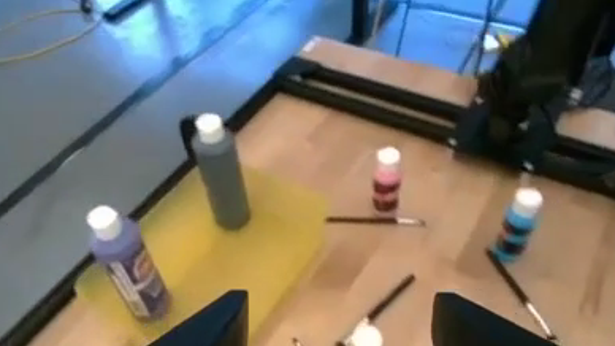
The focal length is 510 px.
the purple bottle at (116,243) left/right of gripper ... left
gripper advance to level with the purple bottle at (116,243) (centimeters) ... 36.6
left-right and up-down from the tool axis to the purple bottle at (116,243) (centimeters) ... left 18.2 and down 13.3
